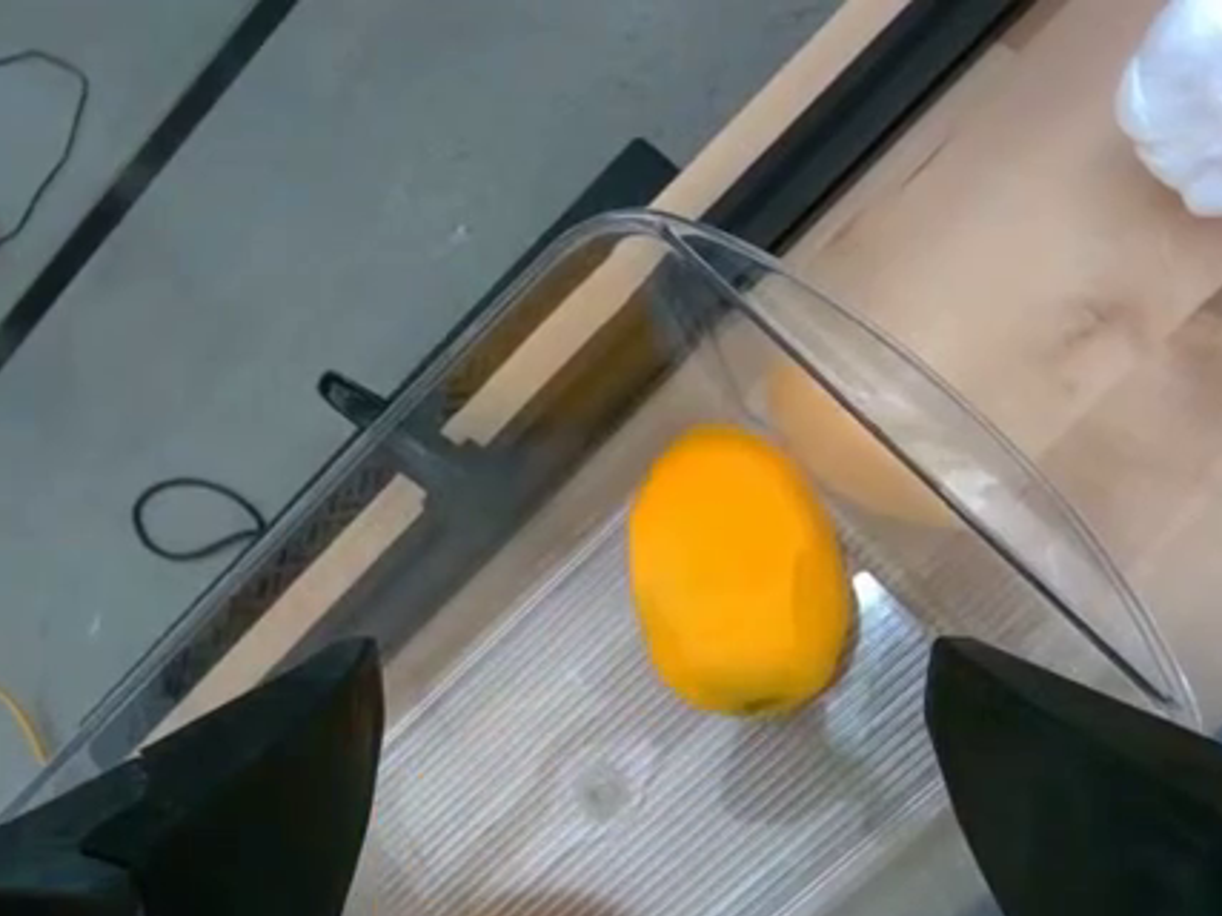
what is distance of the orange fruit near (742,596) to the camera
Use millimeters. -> Roughly 217 millimeters
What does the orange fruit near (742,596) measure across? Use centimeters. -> Roughly 5 centimeters
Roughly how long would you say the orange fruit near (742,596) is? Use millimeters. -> Roughly 72 millimeters
